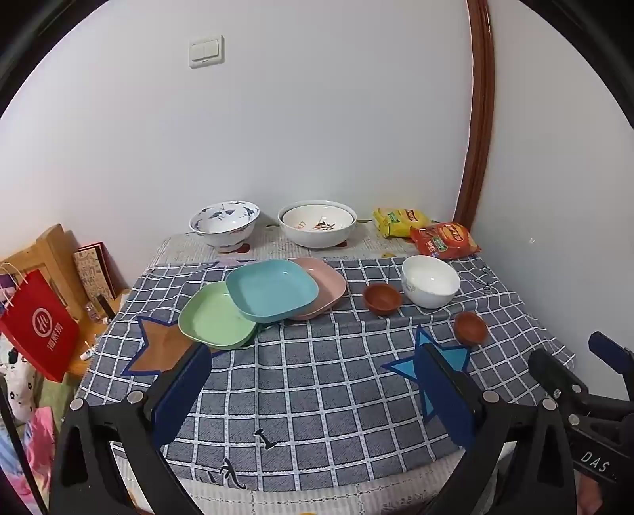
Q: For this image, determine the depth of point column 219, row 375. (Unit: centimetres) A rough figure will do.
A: roughly 32 cm
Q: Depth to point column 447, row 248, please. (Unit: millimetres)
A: roughly 526 mm
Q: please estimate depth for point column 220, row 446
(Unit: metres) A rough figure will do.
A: roughly 0.23 m
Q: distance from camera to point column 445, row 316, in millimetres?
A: roughly 393 mm
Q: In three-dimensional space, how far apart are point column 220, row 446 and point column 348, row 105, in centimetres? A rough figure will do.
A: roughly 76 cm
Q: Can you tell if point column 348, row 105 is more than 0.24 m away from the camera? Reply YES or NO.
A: YES
